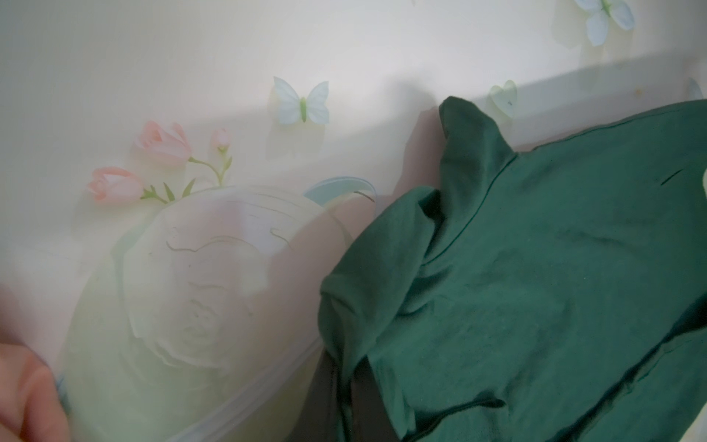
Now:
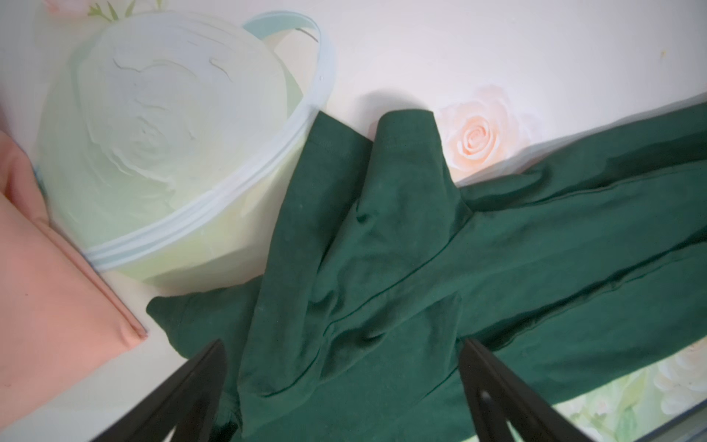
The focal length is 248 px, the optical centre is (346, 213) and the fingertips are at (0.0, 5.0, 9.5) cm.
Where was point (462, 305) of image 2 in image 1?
[512, 437]
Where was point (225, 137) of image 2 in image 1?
[284, 307]
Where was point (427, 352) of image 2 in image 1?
out of view
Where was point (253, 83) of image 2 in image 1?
[313, 247]
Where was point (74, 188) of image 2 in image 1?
[107, 395]
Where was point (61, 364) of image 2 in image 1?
out of view
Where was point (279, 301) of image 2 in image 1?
out of view
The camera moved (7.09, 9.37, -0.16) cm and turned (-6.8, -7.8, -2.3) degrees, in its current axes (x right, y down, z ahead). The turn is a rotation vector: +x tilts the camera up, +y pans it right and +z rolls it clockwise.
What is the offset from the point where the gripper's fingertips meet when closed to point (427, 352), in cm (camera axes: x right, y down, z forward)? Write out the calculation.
In image 1: out of view, so can't triangulate
Estimated depth: about 22.4 cm
Right of the camera: about 7.4 cm
Down from the camera: about 11.8 cm
Offset = (right, down, depth) - fingertips = (7.4, 11.8, 22.4) - (0.0, 5.0, 9.5) = (7.4, 6.8, 12.9) cm
Between the fingers? no
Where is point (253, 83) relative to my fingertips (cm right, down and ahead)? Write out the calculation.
In image 1: (313, 247)
Lens distortion: small, but non-square pixels can throw off triangulation
Estimated depth: about 18.8 cm
Right of the camera: about -7.0 cm
Down from the camera: about -9.3 cm
Offset = (right, down, depth) - fingertips = (-7.0, -9.3, 18.8) - (0.0, 5.0, 9.5) = (-7.0, -14.3, 9.3) cm
Between the fingers? no
